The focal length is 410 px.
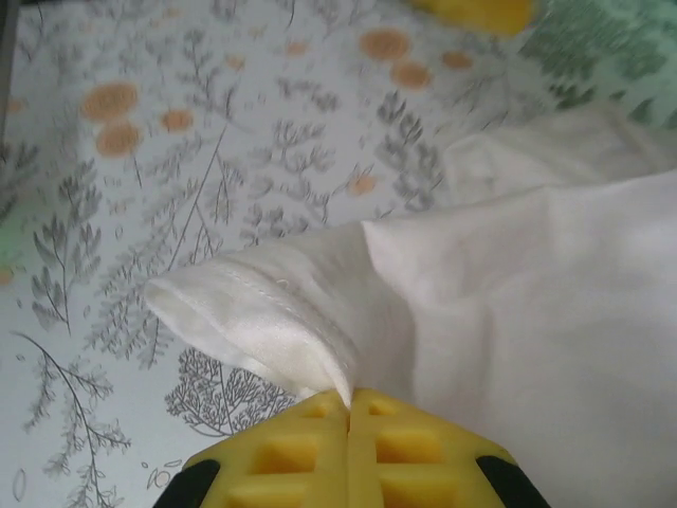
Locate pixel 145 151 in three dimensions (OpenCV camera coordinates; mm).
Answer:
(-124, -64, 259)

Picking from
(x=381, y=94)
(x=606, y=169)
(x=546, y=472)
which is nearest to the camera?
(x=546, y=472)

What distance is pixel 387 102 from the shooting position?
279mm

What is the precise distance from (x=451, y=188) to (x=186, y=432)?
185mm

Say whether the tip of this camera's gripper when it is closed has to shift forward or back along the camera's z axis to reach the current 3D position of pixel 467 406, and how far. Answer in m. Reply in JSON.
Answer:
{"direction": "forward", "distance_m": 0.065}

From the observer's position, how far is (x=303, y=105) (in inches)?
10.94

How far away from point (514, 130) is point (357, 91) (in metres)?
0.108

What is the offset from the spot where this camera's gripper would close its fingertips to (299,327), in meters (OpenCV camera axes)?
(-0.012, -0.017, 0.010)

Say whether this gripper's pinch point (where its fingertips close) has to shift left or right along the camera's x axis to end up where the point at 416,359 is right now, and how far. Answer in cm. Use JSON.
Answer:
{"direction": "right", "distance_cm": 2.8}

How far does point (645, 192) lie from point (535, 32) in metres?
0.201

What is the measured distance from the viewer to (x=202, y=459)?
0.064 metres

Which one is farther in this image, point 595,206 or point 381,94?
point 381,94

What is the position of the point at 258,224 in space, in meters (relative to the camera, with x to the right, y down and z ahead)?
(-0.046, -0.016, 0.230)

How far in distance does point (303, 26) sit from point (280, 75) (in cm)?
6.1

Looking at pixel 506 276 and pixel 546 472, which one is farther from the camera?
pixel 506 276

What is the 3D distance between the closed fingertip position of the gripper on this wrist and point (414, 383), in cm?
6.8

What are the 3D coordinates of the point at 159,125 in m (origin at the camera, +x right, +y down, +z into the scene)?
(-0.120, -0.084, 0.270)

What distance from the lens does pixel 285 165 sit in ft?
0.825

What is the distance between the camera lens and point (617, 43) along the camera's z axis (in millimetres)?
308

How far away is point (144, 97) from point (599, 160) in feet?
0.955

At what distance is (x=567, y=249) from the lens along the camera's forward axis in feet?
0.599

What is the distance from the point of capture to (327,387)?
0.100 meters

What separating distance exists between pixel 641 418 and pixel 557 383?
0.102 feet

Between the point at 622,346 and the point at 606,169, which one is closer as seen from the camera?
the point at 622,346

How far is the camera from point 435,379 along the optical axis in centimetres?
15.8

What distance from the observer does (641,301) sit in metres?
0.172

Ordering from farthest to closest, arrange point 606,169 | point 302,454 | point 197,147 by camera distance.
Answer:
point 197,147 → point 606,169 → point 302,454
